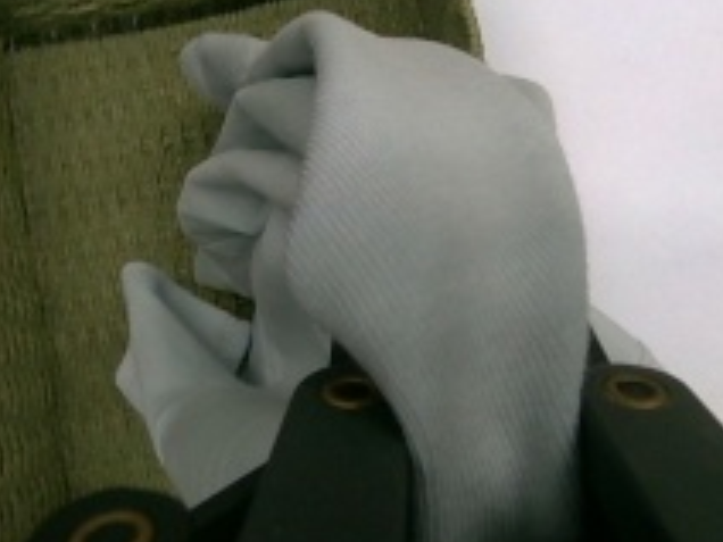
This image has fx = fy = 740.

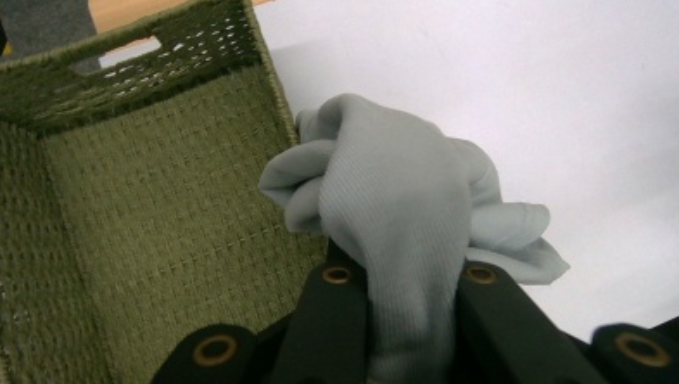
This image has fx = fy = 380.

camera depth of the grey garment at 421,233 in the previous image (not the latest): 7.5cm.
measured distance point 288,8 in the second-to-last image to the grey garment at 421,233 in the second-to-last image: 39.4cm.
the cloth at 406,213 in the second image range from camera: 7.8cm.
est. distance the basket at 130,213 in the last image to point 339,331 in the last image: 39.4cm.
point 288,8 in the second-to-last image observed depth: 43.5cm.
